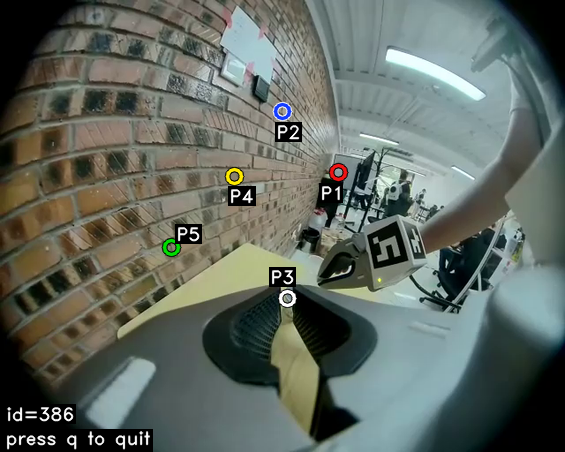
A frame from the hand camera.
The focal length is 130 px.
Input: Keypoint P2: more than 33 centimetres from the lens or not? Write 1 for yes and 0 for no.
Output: 1
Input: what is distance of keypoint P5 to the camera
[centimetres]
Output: 30.3 centimetres
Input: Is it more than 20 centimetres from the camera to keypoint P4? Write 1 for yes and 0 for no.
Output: 1
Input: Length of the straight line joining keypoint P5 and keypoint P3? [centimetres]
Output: 33.8 centimetres
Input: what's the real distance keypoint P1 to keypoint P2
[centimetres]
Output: 301.3 centimetres
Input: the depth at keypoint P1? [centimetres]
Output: 317.2 centimetres
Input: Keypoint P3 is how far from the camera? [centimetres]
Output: 29.3 centimetres
